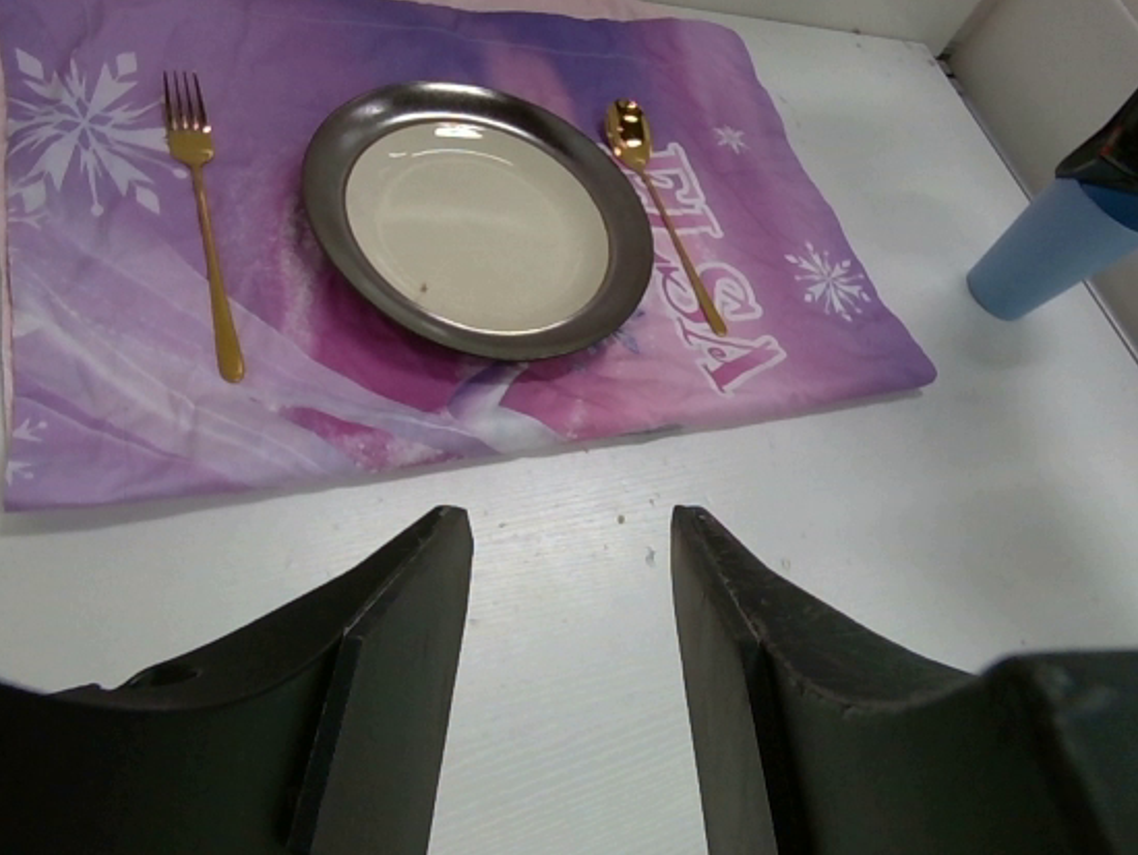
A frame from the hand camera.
Operator: I'd like to know the width of the plate at (470, 212).
Robot: 22.2 centimeters.
Operator: What's the length of the vector from the placemat at (125, 410) to the gold fork at (185, 104)?
Robot: 21.5 centimeters.
Operator: Any idea how far the plate at (470, 212) is from the blue cup at (1076, 228)?
Robot: 44.4 centimeters.
